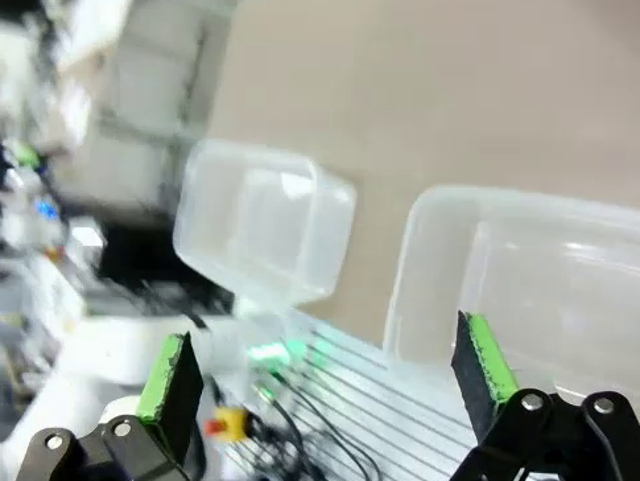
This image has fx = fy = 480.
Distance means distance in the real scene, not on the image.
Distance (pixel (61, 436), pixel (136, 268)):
2016 millimetres
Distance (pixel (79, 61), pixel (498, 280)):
1950 millimetres
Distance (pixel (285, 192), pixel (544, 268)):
436 millimetres
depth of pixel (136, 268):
1967 millimetres
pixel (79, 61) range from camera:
1781 millimetres
